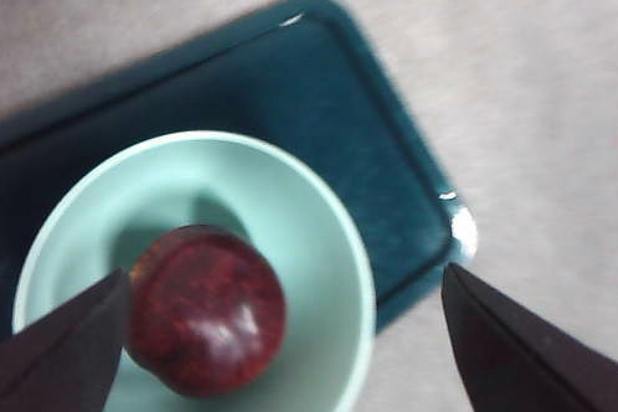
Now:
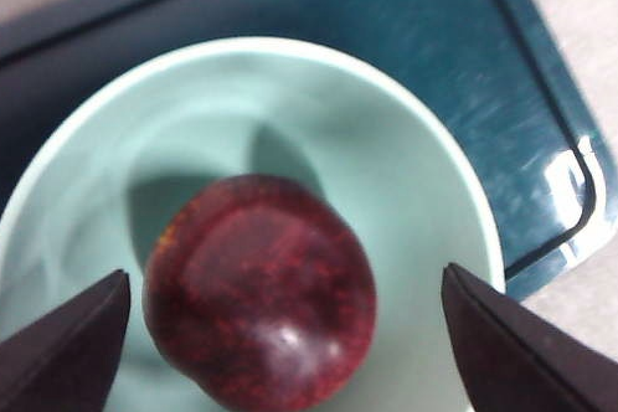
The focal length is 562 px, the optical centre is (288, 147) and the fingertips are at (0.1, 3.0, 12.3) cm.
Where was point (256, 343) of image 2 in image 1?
[202, 337]
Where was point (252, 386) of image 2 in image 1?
[200, 369]
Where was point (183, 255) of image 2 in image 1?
[149, 280]
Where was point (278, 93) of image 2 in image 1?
[213, 166]
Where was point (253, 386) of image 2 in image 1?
[201, 369]
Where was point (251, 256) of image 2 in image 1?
[197, 278]
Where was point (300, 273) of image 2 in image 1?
[232, 288]
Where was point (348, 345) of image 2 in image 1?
[266, 337]
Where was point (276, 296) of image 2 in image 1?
[215, 304]
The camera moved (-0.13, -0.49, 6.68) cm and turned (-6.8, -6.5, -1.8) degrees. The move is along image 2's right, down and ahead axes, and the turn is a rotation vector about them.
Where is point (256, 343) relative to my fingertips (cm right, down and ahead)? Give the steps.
In image 1: (202, 337)
Lens distortion: small
Without the rotation = (202, 337) rotated by (6.8, 6.5, 1.8) degrees = (264, 262)
Shift in y = 262 - 343 = -81 px
Pixels from centre = 262 - 147 = 115 px
Depth = (focal length * move down - pixels from centre * move ahead) / shift = (562 * (-0.49) - 115 * 6.68) / (-81) = (-275.38 - 768.2) / (-81) = -1043.58 / (-81) = 12.9 cm
Right of the camera = (x - centre x) * depth / focal length = (256 - 288) * 12.9 / 562 = -0.7 cm
Down from the camera = (y - centre y) * depth / focal length = (343 - 147) * 12.9 / 562 = 4.5 cm
From the fingertips = (right, down, depth) - fingertips = (-0.7, 4.5, 12.9) - (0.1, 3.0, 12.3) = (-0.8, 1.5, 0.6) cm
Would closing now pinch that exact spot? maybe
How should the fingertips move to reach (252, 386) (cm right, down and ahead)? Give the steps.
In image 1: (200, 369)
Lens distortion: small
Without the rotation = (200, 369) rotated by (6.8, 6.5, 1.8) degrees = (261, 291)
Shift in y = 291 - 386 = -95 px
Pixels from centre = 291 - 147 = 144 px
Depth = (focal length * move down - pixels from centre * move ahead) / shift = (562 * (-0.49) - 144 * 6.68) / (-95) = (-275.38 - 961.92) / (-95) = -1237.3 / (-95) = 13.0 cm
Right of the camera = (x - centre x) * depth / focal length = (252 - 288) * 13.0 / 562 = -0.8 cm
Down from the camera = (y - centre y) * depth / focal length = (386 - 147) * 13.0 / 562 = 5.5 cm
From the fingertips = (right, down, depth) - fingertips = (-0.8, 5.5, 13.0) - (0.1, 3.0, 12.3) = (-0.9, 2.5, 0.7) cm
Would closing now pinch that exact spot? no
